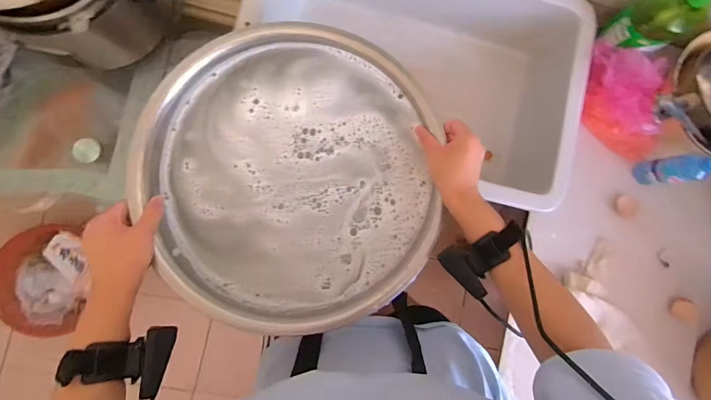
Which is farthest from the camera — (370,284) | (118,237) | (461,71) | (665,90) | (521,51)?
(461,71)

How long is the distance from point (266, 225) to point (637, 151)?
666mm

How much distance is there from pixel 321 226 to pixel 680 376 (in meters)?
0.74

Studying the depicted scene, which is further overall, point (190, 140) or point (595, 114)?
point (595, 114)

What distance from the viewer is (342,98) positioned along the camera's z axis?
517 mm

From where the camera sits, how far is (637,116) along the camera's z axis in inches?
24.64

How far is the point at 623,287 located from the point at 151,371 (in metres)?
0.78

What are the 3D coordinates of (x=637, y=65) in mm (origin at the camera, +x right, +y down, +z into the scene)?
(489, -234, 614)

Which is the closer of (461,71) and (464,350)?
(464,350)

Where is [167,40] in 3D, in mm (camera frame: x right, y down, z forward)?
(-397, -342, 853)

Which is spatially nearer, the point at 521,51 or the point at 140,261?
the point at 140,261

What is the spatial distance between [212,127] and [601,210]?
703 millimetres

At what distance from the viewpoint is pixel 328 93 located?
51.6cm

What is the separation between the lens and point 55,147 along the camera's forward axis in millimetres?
991

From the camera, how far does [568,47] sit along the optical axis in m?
0.67

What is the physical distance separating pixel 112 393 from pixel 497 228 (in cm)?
43.3

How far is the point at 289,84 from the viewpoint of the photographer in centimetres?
52.0

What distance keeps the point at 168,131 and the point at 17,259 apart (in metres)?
1.11

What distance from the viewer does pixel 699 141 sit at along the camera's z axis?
0.60 metres

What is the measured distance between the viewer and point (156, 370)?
0.45m

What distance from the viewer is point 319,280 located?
1.706 ft

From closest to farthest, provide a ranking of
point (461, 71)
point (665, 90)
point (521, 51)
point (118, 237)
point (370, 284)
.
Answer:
point (118, 237) < point (370, 284) < point (665, 90) < point (521, 51) < point (461, 71)

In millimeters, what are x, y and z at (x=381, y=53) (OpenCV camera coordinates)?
(36, -201, 521)
